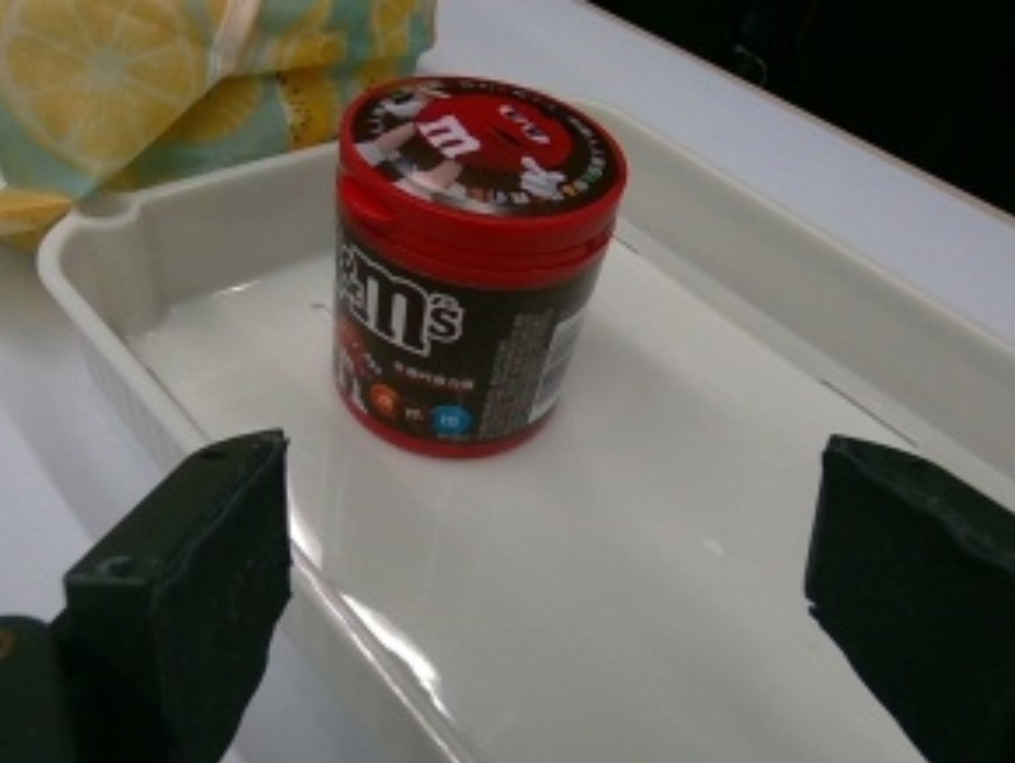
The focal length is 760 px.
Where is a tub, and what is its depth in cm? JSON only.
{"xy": [470, 264], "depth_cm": 15.5}
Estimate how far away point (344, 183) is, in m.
0.160
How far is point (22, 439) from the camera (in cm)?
18.8
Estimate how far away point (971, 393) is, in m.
0.232
